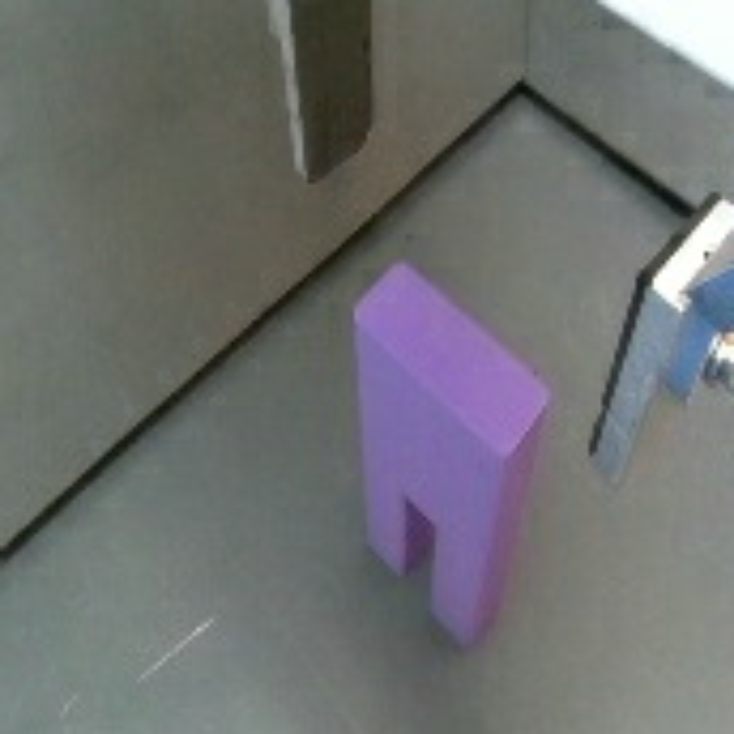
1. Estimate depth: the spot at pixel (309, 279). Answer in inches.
About 12.8 inches
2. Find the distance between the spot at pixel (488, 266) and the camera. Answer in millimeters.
About 326 millimeters
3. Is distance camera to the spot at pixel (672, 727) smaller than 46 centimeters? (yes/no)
Yes
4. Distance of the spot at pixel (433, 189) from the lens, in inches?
About 13.9 inches
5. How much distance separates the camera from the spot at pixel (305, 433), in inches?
About 11.2 inches
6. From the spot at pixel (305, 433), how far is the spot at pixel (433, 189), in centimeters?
About 12.8 centimeters
